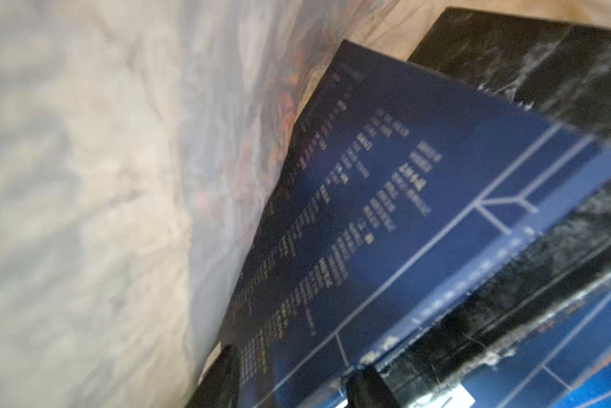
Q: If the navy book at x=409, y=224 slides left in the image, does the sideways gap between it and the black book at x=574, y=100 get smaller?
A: No.
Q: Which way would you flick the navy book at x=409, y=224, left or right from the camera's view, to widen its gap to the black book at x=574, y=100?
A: Left.
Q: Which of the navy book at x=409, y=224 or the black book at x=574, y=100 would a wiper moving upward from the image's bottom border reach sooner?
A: The navy book.
